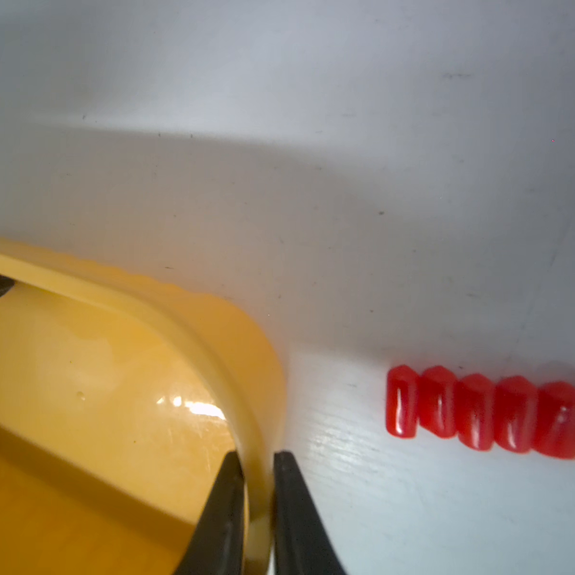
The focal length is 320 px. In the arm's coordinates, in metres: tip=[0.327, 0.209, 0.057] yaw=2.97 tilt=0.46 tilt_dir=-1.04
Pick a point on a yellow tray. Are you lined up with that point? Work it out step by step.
Yellow tray: pixel (34, 454)
Where the gripper would land: (289, 395)
Gap right in the picture ≈ -0.153 m
Gap up in the picture ≈ -0.055 m
Picture right, in the arm's axes = (cos(yaw), sin(yaw)) = (cos(2.97), sin(2.97)) = (-0.985, 0.171)
Picture up, in the arm's axes = (-sin(yaw), cos(yaw)) = (-0.171, -0.985)
Move = gap right * picture right + gap up * picture up = -0.153 * (-0.985, 0.171) + (-0.055) * (-0.171, -0.985) = (0.160, 0.028) m
Goal = tip + move = (0.327, 0.209) + (0.160, 0.028) = (0.487, 0.237) m
Distance to move = sqrt(0.160^2 + 0.028^2) = 0.162 m
Lined up (within 0.02 m)? 0.162 >= 0.02, so no
